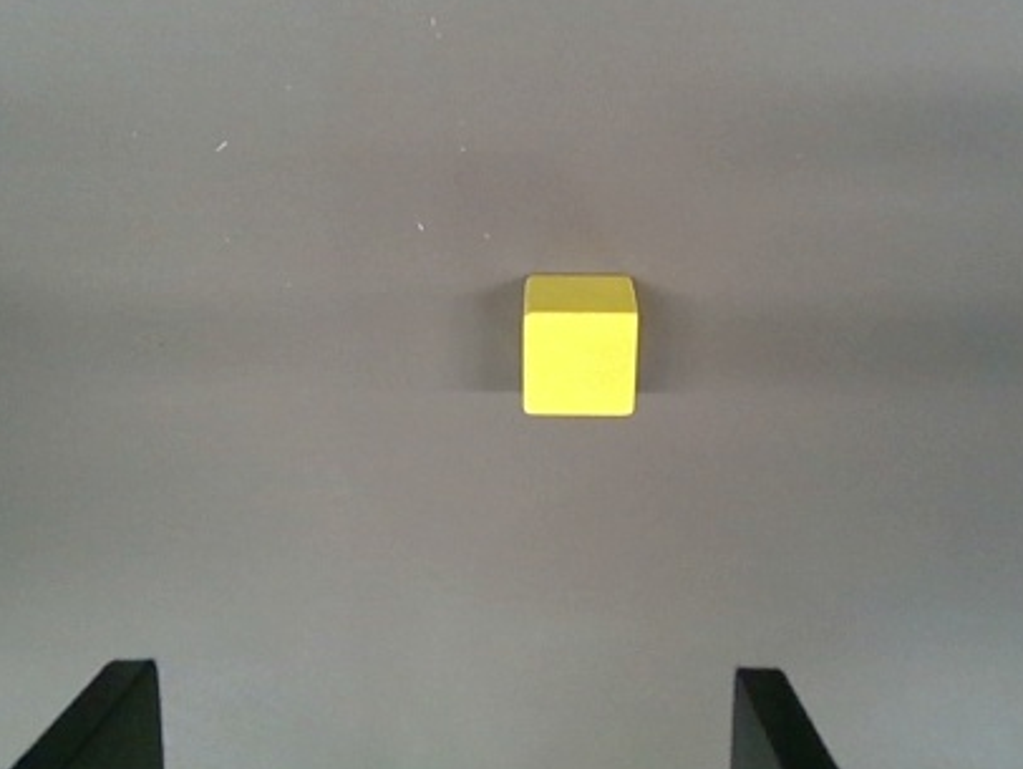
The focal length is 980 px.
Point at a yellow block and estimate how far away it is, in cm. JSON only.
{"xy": [578, 313], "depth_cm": 41.5}
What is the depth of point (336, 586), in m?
0.534
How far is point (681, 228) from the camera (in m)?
0.448
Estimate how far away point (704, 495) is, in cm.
50.4
